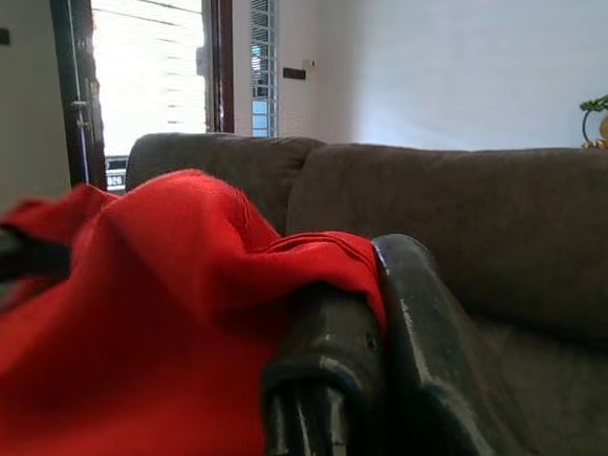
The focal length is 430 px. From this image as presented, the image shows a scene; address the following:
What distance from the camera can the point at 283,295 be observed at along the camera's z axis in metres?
0.065

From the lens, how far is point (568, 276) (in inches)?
17.05

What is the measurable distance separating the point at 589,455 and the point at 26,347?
0.496 m

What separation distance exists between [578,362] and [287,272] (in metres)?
0.493

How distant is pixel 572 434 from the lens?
0.422 meters

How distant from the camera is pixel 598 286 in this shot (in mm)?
417

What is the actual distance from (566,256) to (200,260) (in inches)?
18.32

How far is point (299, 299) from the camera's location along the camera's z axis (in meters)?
0.063

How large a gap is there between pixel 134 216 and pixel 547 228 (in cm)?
46.5

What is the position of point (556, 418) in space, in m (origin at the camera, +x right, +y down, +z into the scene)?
(0.258, 0.195, 0.435)

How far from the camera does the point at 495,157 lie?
0.519 meters

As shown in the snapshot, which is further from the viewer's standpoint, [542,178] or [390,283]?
[542,178]

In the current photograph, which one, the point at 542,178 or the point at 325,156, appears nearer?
the point at 542,178

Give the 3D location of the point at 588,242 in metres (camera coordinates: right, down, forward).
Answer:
(0.284, 0.015, 0.422)

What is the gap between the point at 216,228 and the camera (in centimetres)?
7.1

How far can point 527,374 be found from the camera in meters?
0.464

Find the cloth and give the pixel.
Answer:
[154,292]

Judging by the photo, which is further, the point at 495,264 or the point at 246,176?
the point at 246,176
